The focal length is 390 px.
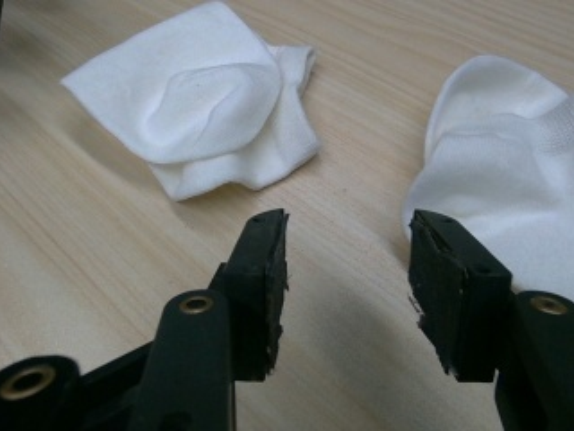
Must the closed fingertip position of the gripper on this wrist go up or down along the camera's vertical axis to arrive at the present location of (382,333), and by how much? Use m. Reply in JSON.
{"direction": "down", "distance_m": 0.031}

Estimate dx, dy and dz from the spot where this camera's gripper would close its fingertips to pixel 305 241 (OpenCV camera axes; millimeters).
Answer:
(-10, 3, 28)

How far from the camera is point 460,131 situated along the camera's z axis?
0.132m

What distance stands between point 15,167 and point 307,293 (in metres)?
0.132

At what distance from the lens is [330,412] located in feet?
0.366

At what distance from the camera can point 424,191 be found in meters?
0.123

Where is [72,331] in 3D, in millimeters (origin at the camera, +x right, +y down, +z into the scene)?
(-69, 37, 131)

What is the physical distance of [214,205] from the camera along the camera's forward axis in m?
0.151

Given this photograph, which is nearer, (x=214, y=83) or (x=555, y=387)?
(x=555, y=387)

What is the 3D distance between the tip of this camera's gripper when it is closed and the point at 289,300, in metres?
0.032

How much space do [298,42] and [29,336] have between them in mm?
168

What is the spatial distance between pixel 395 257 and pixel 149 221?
3.59 inches

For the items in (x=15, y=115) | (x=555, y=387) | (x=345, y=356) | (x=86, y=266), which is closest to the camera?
(x=555, y=387)

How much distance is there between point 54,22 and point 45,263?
5.85 inches

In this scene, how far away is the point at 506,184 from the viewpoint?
12.3cm

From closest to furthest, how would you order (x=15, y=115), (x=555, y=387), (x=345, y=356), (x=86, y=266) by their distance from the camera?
1. (x=555, y=387)
2. (x=345, y=356)
3. (x=86, y=266)
4. (x=15, y=115)

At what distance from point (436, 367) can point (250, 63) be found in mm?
138

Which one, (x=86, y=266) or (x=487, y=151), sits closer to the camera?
(x=487, y=151)

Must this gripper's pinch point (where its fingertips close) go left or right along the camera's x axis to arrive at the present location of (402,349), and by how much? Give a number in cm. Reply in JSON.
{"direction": "right", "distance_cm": 1.9}

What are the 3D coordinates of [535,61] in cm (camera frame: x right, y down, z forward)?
(12.0, -7.4, 17.9)

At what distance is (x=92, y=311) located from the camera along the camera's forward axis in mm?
133

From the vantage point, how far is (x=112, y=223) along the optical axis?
0.493 ft

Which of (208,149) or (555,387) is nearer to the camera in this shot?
(555,387)

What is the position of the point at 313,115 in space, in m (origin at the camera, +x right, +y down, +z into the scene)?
(0.012, -0.044, 0.171)

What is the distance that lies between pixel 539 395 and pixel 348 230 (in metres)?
0.093

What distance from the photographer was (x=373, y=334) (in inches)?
4.78

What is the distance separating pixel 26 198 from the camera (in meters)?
0.160
